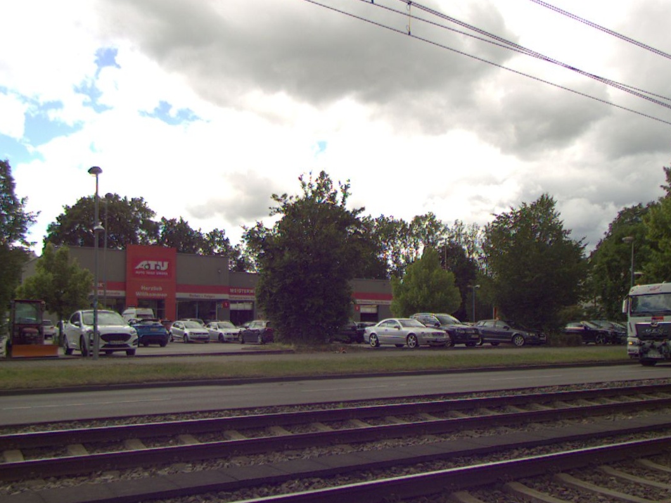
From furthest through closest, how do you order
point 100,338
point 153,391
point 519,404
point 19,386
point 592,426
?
point 100,338
point 19,386
point 153,391
point 519,404
point 592,426

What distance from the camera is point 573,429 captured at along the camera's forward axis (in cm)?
752

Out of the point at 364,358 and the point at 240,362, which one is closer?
the point at 240,362

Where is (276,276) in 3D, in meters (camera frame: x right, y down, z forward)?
(-2.52, 1.02, 26.35)

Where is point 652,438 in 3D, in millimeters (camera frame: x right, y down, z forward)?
(3501, 1997, 7074)

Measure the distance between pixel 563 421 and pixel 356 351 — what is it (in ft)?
46.6

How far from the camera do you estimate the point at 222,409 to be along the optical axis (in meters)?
8.64

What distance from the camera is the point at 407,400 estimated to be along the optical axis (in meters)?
9.77

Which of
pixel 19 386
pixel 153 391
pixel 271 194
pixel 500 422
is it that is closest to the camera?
pixel 500 422

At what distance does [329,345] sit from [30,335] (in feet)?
37.2

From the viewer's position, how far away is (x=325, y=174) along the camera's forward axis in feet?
90.2

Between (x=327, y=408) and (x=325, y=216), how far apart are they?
18.9m

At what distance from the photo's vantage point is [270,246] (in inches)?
1095

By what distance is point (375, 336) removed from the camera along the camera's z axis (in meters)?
31.2

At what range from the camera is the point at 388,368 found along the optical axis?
19.3m

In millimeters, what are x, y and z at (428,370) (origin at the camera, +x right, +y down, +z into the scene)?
(2794, 3499, 19047)

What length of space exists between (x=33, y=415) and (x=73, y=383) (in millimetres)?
5269

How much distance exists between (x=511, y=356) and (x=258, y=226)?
11.8 meters

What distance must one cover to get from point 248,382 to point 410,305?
3737 cm

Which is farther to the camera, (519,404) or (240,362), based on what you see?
(240,362)

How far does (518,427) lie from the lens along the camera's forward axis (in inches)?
310

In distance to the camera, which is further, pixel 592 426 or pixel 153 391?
pixel 153 391

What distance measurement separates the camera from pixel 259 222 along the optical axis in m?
27.4
